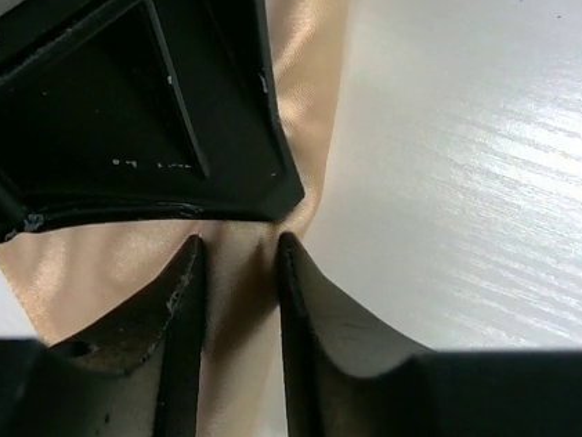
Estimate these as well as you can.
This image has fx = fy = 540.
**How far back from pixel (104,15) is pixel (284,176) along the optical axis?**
About 6.5 cm.

